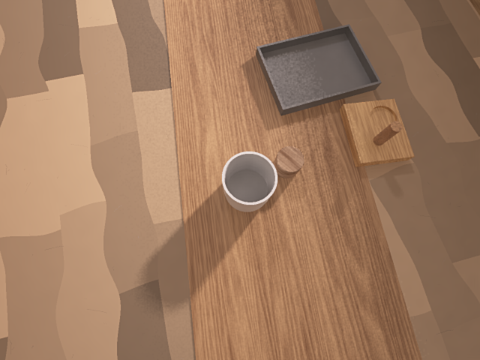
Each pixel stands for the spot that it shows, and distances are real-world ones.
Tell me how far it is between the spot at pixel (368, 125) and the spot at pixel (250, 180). 17.6 cm
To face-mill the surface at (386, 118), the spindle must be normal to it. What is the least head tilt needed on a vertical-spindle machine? 0°
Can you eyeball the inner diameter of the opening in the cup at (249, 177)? 5.6 cm
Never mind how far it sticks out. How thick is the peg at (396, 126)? 1.4 cm
